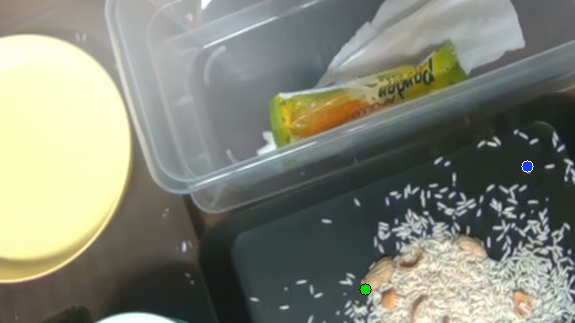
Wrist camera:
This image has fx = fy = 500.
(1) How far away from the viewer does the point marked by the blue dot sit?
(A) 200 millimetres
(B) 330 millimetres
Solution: B
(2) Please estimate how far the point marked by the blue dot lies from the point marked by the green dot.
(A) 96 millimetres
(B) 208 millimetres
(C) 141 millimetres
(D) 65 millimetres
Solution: C
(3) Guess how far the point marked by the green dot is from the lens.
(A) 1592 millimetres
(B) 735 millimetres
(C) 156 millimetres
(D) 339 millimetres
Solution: D
